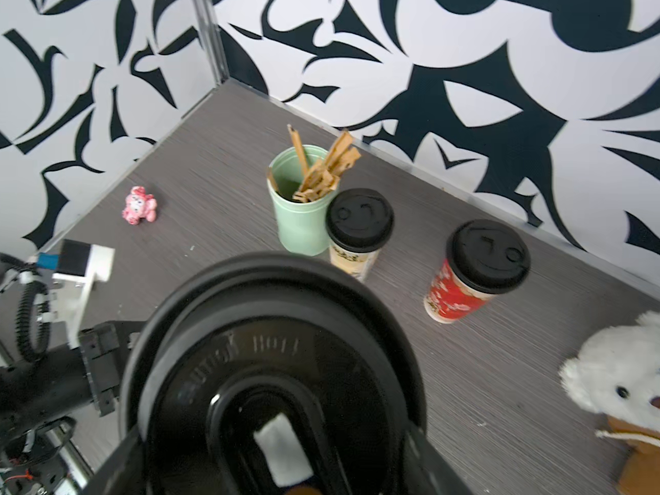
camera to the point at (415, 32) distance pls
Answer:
54.0cm
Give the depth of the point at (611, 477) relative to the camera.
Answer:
50.0cm
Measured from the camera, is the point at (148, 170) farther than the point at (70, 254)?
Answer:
yes
